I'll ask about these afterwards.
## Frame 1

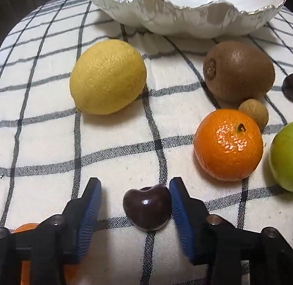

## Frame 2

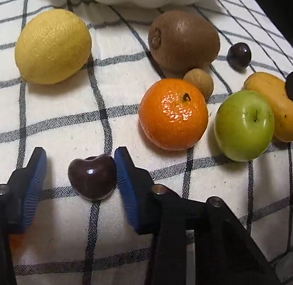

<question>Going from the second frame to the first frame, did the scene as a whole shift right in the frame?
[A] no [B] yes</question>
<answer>[B] yes</answer>
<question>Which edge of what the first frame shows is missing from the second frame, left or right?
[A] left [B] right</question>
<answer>[A] left</answer>
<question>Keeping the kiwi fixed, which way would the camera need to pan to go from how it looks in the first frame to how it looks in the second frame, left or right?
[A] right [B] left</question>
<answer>[A] right</answer>
